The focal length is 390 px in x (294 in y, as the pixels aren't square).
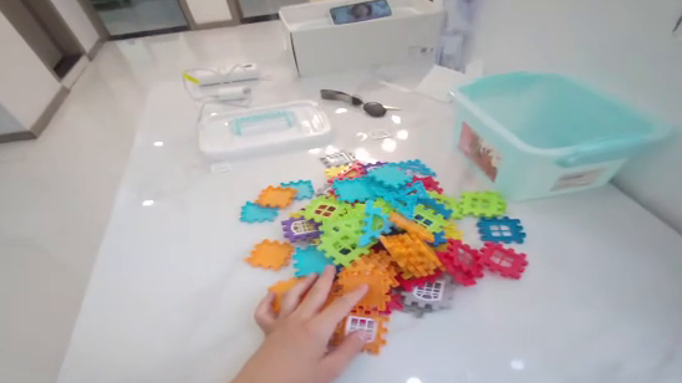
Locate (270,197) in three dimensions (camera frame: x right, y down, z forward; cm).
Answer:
(-10.4, 1.3, 56.3)

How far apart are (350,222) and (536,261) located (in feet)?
0.717

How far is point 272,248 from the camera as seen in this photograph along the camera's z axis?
1.579 ft

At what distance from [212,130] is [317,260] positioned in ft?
1.520

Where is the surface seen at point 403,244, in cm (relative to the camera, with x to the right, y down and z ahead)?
(6.4, 7.2, 38.9)

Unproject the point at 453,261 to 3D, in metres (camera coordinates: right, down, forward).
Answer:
(0.120, 0.100, 0.407)

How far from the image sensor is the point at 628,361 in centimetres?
33.2

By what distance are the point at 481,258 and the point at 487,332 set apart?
0.356ft

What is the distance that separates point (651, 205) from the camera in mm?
488

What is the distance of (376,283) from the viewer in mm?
385

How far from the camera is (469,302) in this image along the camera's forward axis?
0.391 m

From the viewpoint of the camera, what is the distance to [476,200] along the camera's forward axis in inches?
20.66

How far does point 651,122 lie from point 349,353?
18.57 inches

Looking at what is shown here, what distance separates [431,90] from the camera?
0.820m

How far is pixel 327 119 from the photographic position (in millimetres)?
738

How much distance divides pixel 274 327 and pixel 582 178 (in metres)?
0.440

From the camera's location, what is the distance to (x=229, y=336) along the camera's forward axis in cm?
38.4
